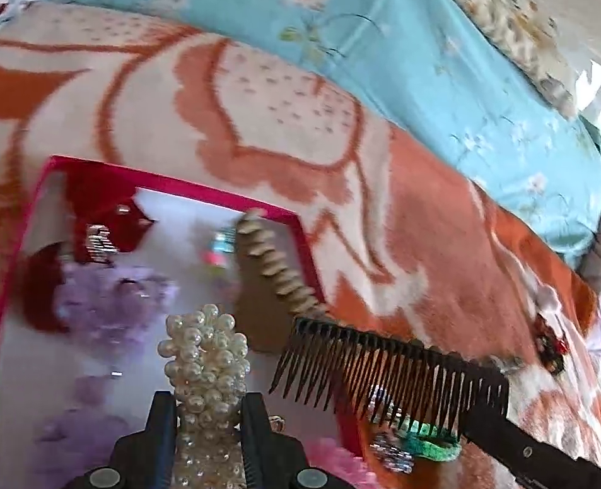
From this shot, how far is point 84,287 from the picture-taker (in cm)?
17.6

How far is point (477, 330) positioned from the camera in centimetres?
44.0

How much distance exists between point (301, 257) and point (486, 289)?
0.324 m

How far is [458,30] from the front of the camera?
497 millimetres

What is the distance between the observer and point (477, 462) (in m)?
0.290

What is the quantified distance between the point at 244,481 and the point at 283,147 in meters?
0.380

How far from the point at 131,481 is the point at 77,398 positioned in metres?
0.113

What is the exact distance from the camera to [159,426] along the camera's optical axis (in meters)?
0.086

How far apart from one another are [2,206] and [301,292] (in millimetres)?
213

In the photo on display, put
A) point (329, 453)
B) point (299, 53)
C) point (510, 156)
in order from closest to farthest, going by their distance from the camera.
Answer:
point (329, 453)
point (299, 53)
point (510, 156)

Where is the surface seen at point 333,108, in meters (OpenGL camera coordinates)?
(0.049, 0.179, -0.493)

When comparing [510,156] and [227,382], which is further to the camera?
[510,156]

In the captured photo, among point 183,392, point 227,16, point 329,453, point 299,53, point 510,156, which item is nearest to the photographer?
point 183,392

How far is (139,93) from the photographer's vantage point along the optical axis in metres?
0.358

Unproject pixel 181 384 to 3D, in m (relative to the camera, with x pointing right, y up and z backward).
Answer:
(-0.037, -0.044, -0.113)

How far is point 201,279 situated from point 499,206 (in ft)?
2.028

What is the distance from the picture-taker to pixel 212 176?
0.346 meters

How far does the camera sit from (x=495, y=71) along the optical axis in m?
0.553

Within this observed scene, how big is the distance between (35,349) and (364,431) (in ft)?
0.761

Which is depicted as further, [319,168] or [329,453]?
[319,168]

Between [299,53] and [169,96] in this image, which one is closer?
[169,96]

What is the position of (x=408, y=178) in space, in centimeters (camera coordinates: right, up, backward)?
(16.0, 9.7, -54.8)

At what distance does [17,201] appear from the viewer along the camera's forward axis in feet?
0.720
